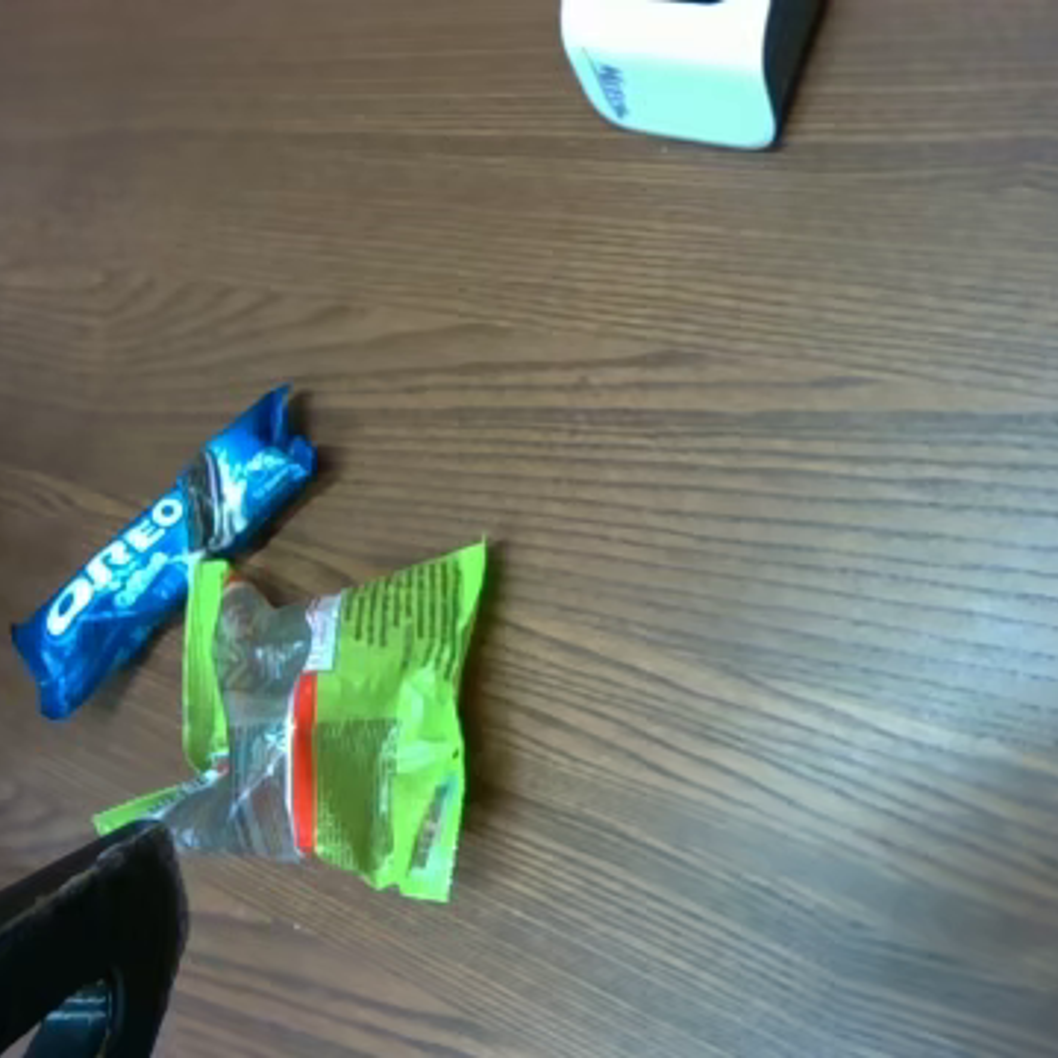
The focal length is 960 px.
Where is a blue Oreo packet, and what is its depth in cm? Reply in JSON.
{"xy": [113, 603], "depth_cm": 44.9}
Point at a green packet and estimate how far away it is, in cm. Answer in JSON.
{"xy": [324, 736], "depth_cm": 37.4}
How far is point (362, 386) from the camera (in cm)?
46.0
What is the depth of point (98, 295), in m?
0.55
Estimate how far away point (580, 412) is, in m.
0.41
